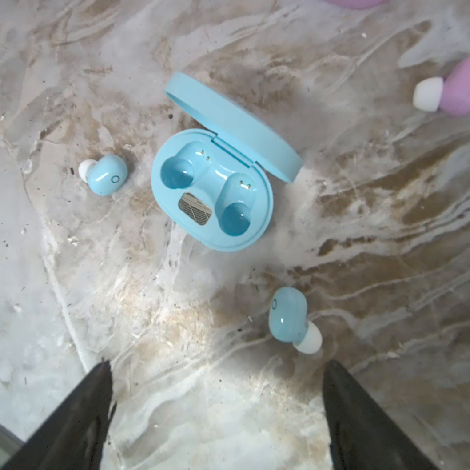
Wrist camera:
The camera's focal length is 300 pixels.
[request] If the left and right halves of the photo were swapped, would the blue earbud at <104, 174> end up in the right half?
[reply] yes
[request] As the wrist camera sees it, which direction, right or left, brings the gripper toward contact with the blue earbud at <104, 174>?
[reply] left
